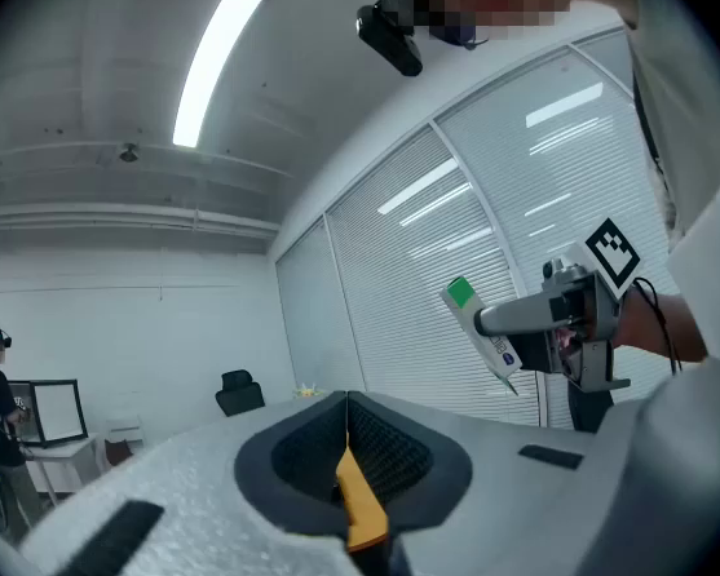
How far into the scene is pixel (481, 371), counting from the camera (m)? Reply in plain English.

Pixel (481, 371) lies at roughly 0.89m from the camera.

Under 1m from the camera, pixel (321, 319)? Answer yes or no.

No

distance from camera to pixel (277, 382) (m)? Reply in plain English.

The scene depth at pixel (277, 382) is 2.15m.

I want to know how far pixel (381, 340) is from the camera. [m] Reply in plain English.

Pixel (381, 340) is at a depth of 1.32m.

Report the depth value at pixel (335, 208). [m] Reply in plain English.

Pixel (335, 208) lies at roughly 1.68m from the camera.

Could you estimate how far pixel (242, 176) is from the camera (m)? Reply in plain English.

Pixel (242, 176) is at a depth of 2.13m.

